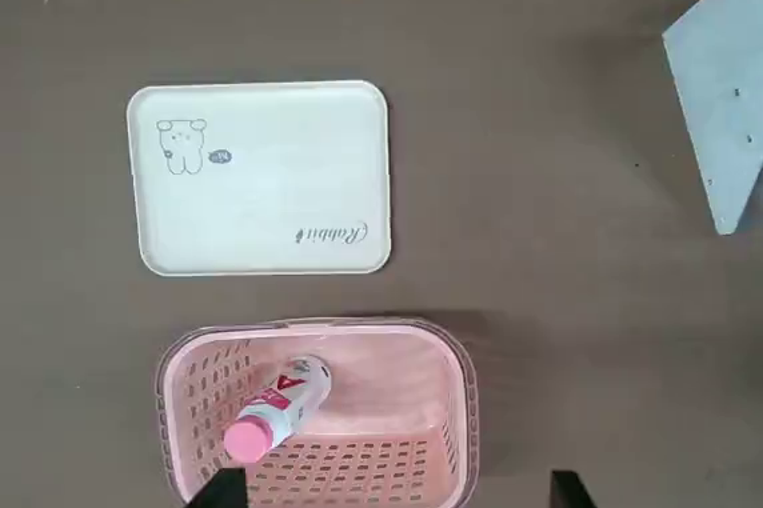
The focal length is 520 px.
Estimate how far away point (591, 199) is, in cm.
60.9
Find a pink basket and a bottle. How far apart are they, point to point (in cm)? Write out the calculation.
Pink basket: at (387, 455), depth: about 61.1 cm
Bottle: at (274, 415), depth: about 48.3 cm
Gap in the image plane: about 12.0 cm
Depth gap = 61.1 - 48.3 = 12.8 cm
Straight-line distance = sqrt(gap in the image plane^2 + depth gap^2) = sqrt(12.0^2 + 12.8^2) = 17.5 cm
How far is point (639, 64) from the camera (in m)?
0.585
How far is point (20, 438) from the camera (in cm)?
67.9
